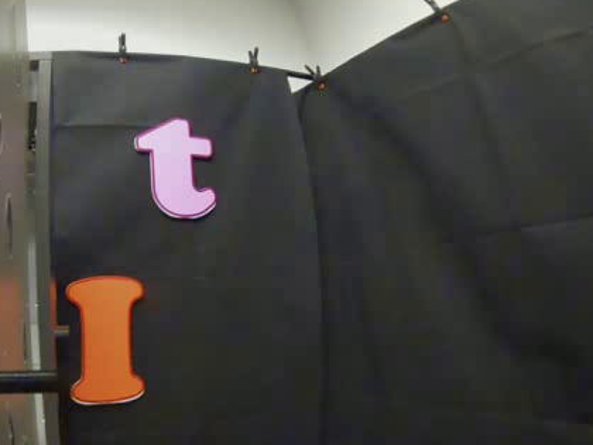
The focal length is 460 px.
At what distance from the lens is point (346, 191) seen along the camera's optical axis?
128.4cm

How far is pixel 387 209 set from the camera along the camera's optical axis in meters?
1.158

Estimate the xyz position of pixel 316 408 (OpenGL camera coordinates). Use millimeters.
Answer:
(86, -568, -1167)

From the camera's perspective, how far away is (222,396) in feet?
3.415

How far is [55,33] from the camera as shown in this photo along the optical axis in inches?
60.44

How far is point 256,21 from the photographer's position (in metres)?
2.110

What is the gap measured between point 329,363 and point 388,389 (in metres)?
0.229

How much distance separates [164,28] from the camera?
1.815 meters

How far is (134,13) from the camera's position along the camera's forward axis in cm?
176.8

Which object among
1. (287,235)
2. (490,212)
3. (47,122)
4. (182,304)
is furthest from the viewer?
(287,235)

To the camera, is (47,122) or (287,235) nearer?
(47,122)

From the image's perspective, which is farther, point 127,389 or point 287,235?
point 287,235

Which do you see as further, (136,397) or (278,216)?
(278,216)

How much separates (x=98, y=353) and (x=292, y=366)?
0.521 meters

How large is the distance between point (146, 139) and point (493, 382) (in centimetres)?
103.7

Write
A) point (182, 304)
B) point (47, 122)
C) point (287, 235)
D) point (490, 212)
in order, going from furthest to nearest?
point (287, 235), point (182, 304), point (490, 212), point (47, 122)

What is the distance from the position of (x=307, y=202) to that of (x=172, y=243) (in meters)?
0.428

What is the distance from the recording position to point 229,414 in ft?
3.403

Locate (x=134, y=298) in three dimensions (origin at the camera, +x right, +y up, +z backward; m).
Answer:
(-0.378, -0.201, -0.994)

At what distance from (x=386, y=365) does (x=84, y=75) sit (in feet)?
3.848

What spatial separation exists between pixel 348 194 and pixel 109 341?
2.565 feet

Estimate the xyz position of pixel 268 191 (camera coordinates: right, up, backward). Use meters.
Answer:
(-0.073, 0.097, -1.269)

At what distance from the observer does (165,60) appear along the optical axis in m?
1.260
